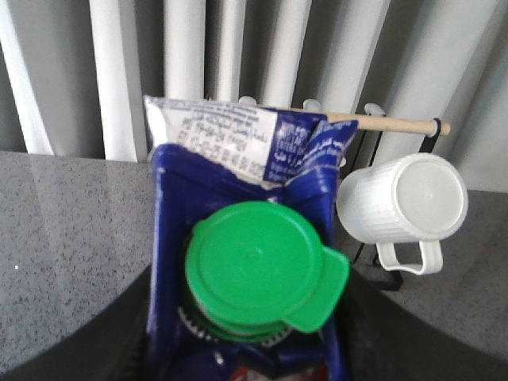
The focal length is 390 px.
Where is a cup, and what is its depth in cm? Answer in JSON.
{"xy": [409, 198], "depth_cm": 32.0}
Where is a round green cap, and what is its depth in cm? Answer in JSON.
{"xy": [262, 274], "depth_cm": 7.7}
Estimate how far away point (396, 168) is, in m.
0.32
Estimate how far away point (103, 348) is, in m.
0.07
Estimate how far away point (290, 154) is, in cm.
9.3
